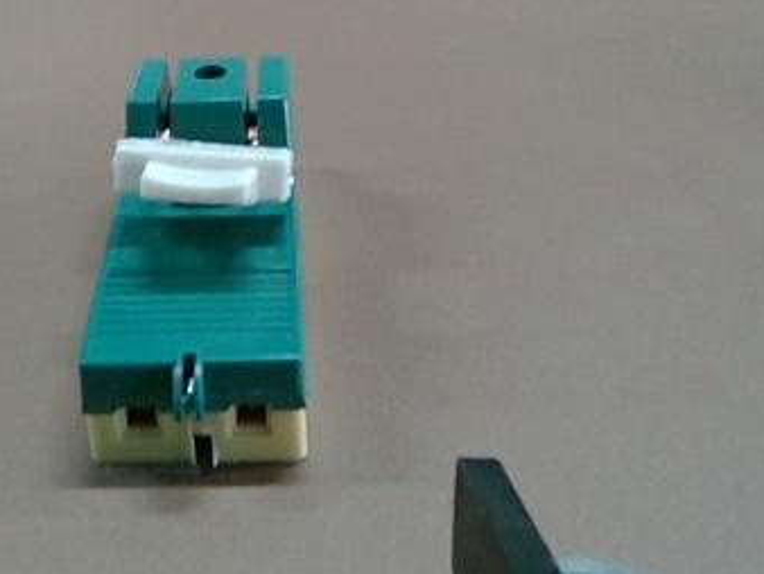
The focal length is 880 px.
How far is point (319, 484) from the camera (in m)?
0.175
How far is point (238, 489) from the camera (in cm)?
17.4
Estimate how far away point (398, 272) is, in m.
0.234
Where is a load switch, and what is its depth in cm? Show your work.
Location: (197, 285)
Opposite edges: (100, 266), (301, 260)
Apparent size = √((301 − 100)² + (266 − 260)²) = 201 px
True size ≈ 4.3 cm
Depth = focal length × true size ÷ apparent size = 880 × 4.3 ÷ 201 = 18.8 cm
